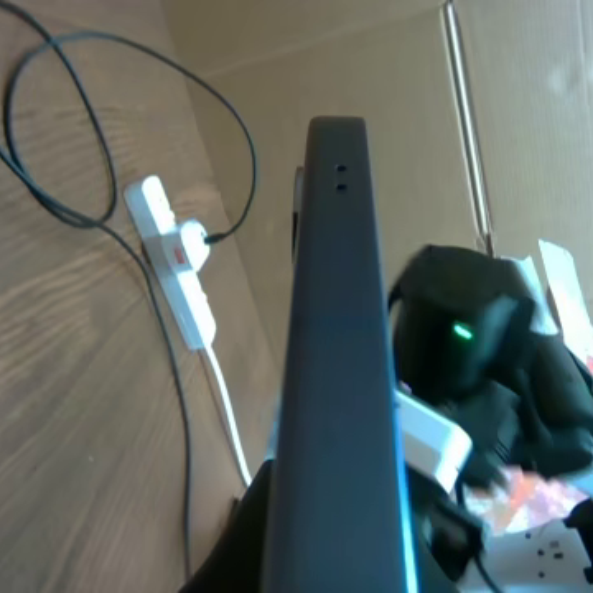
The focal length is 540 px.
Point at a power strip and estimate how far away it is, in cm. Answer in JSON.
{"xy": [173, 241], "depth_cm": 58.1}
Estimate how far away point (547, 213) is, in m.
0.937
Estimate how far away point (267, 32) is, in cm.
88.7
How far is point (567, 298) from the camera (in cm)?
98.5
